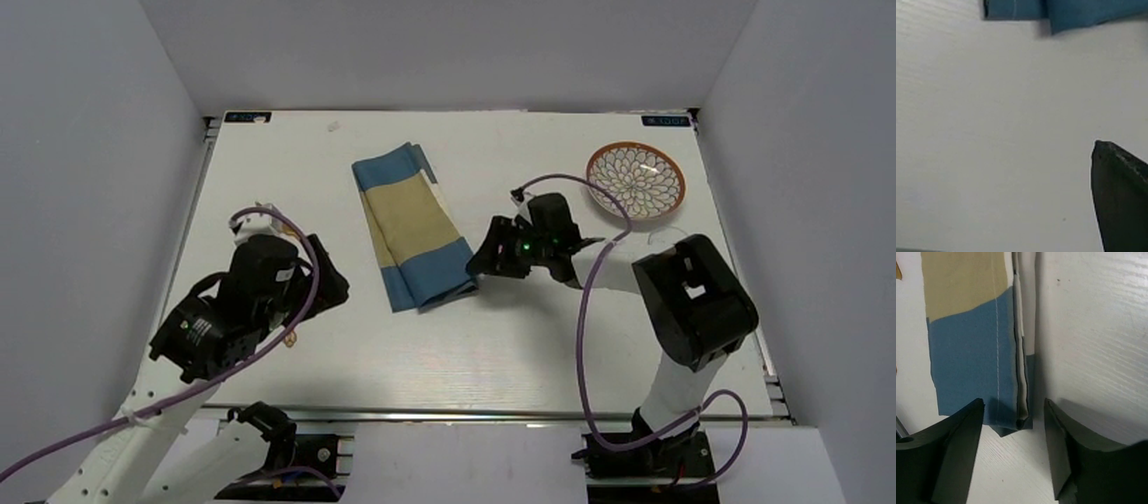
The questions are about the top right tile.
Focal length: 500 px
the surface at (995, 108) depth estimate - 384 millimetres
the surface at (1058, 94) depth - 407 millimetres
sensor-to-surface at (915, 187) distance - 366 millimetres
